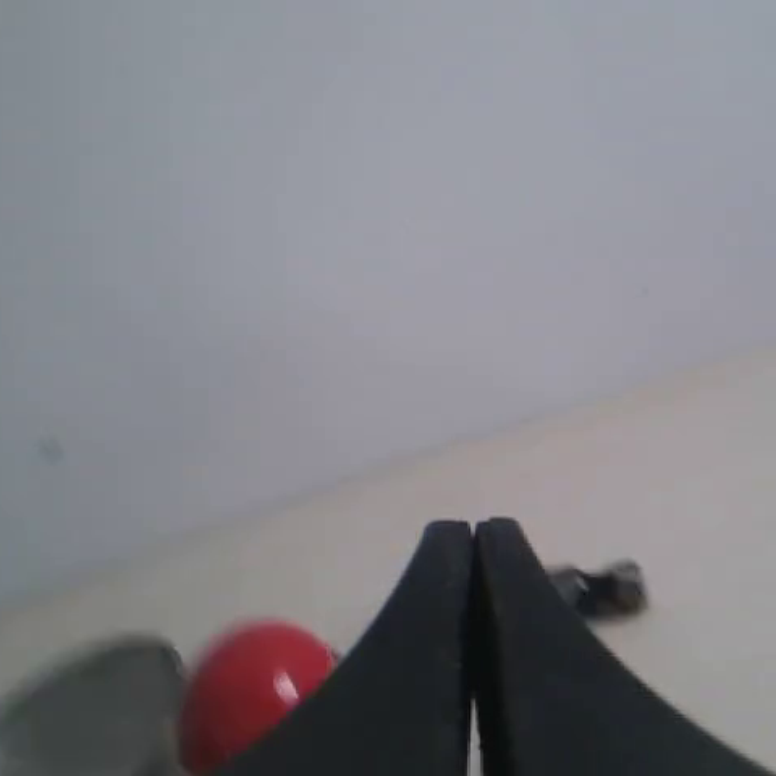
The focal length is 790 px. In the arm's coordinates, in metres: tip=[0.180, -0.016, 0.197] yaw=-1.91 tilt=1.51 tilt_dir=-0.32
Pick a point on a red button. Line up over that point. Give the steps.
Red button: pixel (249, 684)
Where the gripper would land: below the picture
Error right in the picture ≈ -0.187 m
Error up in the picture ≈ 0.221 m
Picture right, in the arm's axes = (cos(yaw), sin(yaw)) = (cos(-1.91), sin(-1.91)) = (-0.333, -0.943)
Picture up, in the arm's axes = (-sin(yaw), cos(yaw)) = (0.943, -0.333)
Move = error right × picture right + error up × picture up = -0.187 × (-0.333, -0.943) + 0.221 × (0.943, -0.333) = (0.271, 0.103) m
Target = tip + move = (0.180, -0.016) + (0.271, 0.103) = (0.451, 0.087) m
Distance to move = √(0.271² + 0.103²) = 0.290 m
Lined up before the move (within 0.02 m)? 0.290 ≥ 0.02, so no
